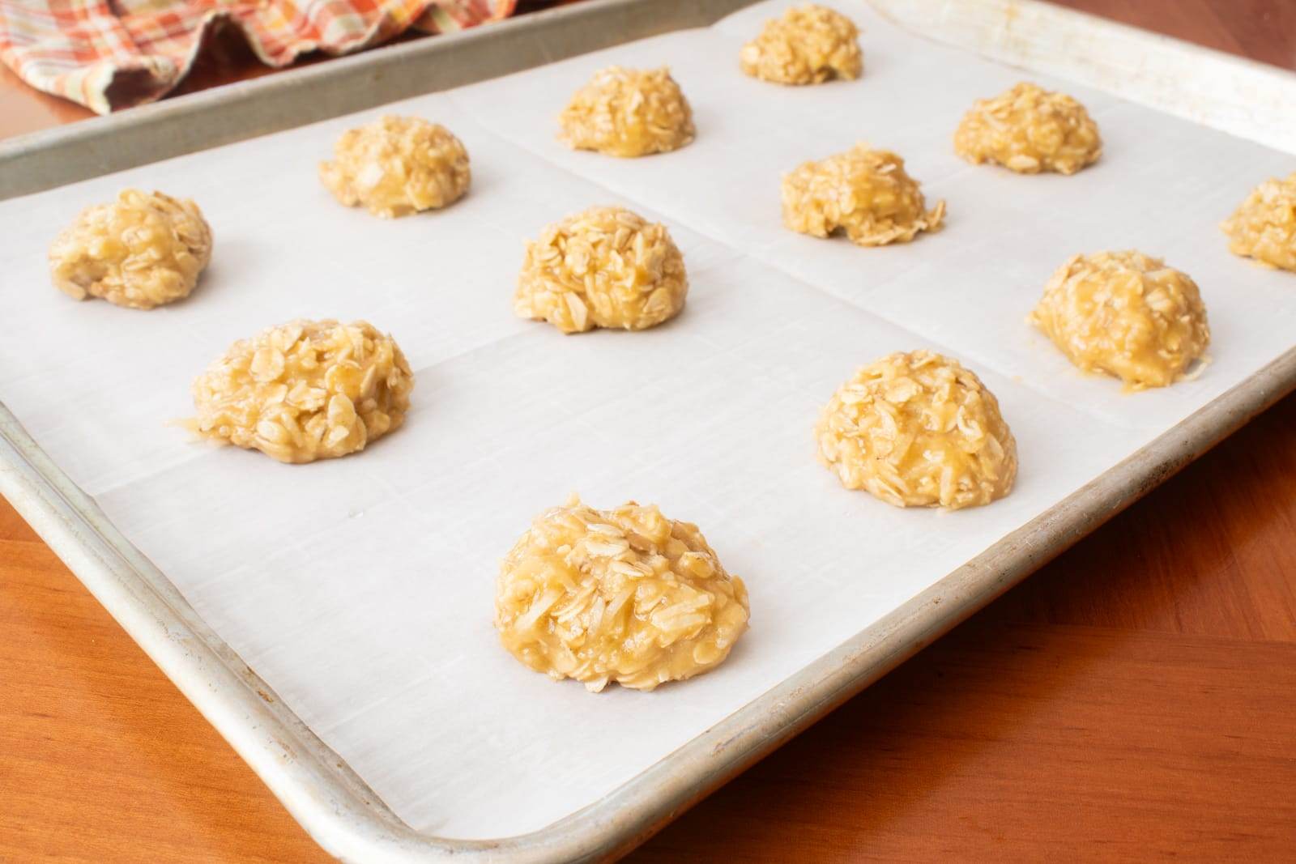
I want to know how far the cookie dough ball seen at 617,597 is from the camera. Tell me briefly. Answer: Somewhere near 36 cm.
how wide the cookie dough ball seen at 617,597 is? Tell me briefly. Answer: Approximately 5 cm.
